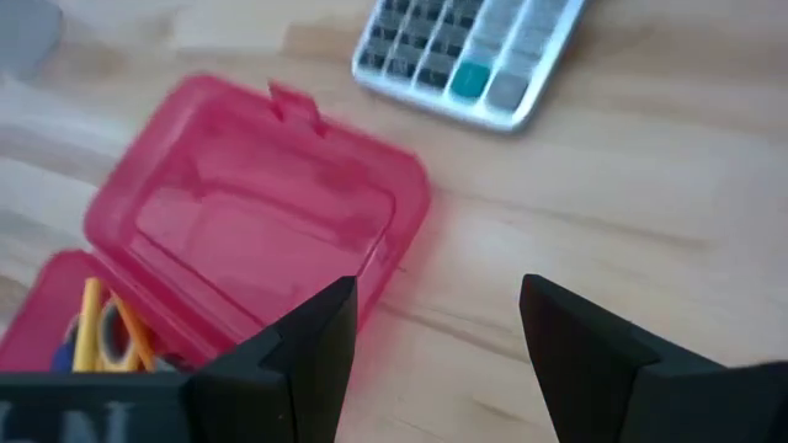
- How far are the fingers' ends from the yellow pencil-like stick seen at (x=83, y=336)?
1: 27 cm
2: 52 cm
- 1
